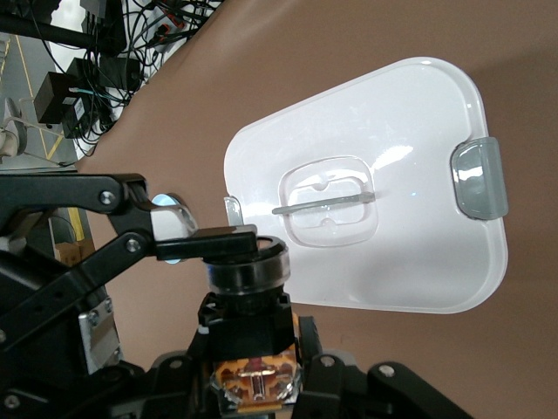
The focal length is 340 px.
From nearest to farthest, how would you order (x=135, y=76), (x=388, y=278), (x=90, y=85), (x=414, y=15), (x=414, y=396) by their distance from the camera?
1. (x=414, y=396)
2. (x=388, y=278)
3. (x=414, y=15)
4. (x=135, y=76)
5. (x=90, y=85)

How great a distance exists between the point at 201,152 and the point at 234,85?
0.579 ft

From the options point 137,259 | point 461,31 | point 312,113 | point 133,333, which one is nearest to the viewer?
point 137,259

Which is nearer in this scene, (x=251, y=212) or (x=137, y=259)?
(x=137, y=259)

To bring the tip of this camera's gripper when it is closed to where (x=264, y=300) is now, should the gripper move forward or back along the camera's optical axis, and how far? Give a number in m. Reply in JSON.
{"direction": "back", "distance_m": 0.035}

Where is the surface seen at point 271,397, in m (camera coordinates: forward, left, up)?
(0.131, 0.004, -0.073)

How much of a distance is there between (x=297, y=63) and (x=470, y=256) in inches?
16.43

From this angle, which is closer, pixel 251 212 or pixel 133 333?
pixel 251 212

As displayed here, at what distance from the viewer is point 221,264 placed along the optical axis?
0.419 feet

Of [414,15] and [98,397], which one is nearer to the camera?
[98,397]

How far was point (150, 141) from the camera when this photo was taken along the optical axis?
0.908 meters

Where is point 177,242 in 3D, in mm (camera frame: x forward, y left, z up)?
(143, 44, -13)

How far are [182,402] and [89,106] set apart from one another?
1.205m

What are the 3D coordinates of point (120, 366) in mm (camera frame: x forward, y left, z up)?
(113, 54, -53)

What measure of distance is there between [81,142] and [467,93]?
1.288 metres

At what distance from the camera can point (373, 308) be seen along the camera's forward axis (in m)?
0.359

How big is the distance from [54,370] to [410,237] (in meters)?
0.284

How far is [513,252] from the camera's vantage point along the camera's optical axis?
39.5 centimetres

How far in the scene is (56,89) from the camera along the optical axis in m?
1.045

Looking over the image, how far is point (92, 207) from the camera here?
5.89 inches

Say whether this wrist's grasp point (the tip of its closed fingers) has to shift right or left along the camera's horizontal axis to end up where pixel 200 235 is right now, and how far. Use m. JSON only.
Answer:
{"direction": "left", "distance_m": 0.023}

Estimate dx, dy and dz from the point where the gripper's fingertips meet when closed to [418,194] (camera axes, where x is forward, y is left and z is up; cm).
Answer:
(14.4, -13.6, 7.5)

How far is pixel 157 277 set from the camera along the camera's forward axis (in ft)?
3.252

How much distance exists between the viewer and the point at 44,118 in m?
1.153

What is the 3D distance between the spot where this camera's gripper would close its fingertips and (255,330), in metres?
0.040

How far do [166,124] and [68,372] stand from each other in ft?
2.549

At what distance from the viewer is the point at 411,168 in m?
0.308
